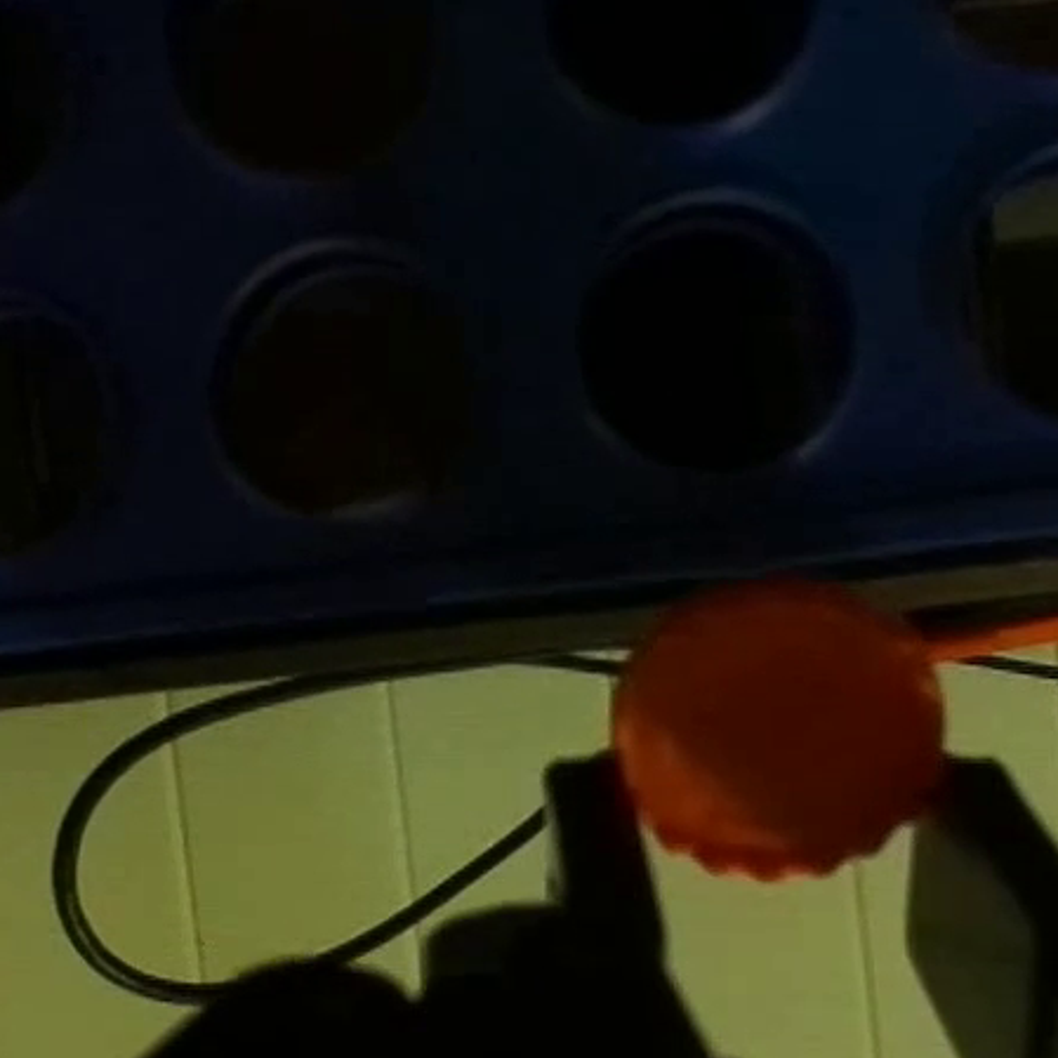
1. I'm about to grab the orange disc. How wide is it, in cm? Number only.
3
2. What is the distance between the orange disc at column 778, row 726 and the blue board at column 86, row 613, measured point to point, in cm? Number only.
7
